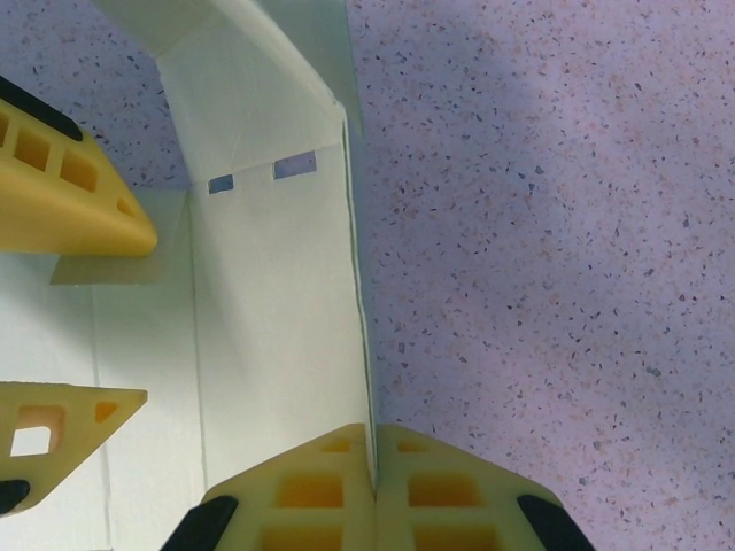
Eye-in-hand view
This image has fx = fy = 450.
I'd like to know the distance between the surface at column 125, row 146 and the surface at column 561, row 260. Answer in mm.
Answer:
approx 203mm
Estimate the distance between the camera and the surface at column 561, row 260. Answer in mm.
Answer:
Maybe 210mm.
What is the depth value of the surface at column 17, row 326, in mm?
Answer:
171mm from the camera.
So how far is the surface at column 705, row 127 from the surface at column 552, row 152, in mm?
Answer:
Approximately 83mm.
Give me the depth of the surface at column 456, row 168. Answer in mm.
Answer:
I'd say 208mm.
Distance of the surface at column 705, row 127 from camera < 100mm? Return a boolean.
Answer:
False
what depth is the surface at column 125, row 146 at
Answer in mm.
Answer:
Roughly 195mm from the viewpoint.
Can you tell how far the surface at column 552, row 152 is from the camera, in mm?
Answer:
Somewhere near 214mm.
